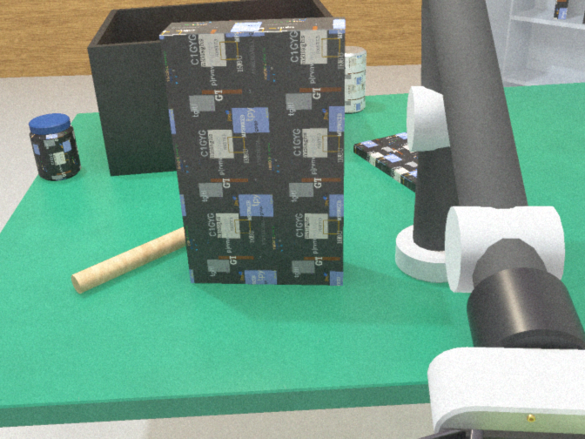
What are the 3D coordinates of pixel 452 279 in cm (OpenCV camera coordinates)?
(13.5, 5.0, 56.2)

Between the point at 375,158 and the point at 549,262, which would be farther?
the point at 375,158

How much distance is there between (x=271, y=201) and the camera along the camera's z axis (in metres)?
0.75

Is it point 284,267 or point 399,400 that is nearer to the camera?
point 399,400

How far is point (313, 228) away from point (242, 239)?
86mm

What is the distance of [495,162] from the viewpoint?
0.57m

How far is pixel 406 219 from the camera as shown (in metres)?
0.94

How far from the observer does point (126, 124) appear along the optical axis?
106.2cm

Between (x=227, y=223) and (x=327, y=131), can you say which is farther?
(x=227, y=223)

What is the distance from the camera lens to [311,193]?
2.436 ft

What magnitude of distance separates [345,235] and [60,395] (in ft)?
1.41

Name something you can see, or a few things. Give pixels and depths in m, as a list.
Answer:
- box (259, 147): 0.719 m
- jar (54, 146): 1.059 m

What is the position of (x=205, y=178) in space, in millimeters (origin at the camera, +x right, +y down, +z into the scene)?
(-99, -46, 741)

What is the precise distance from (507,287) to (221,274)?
41.5cm

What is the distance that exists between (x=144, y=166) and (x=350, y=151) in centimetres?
36.0

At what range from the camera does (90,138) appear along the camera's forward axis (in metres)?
1.26

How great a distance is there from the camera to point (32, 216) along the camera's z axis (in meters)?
0.98

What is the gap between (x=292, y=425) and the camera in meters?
1.63
